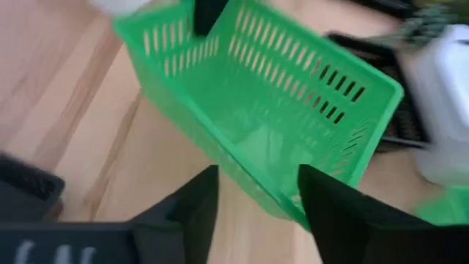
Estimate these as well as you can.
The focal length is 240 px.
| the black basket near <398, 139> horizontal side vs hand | right |
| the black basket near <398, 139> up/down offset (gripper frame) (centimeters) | down: 3.9 |
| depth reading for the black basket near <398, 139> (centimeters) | 25.2 |
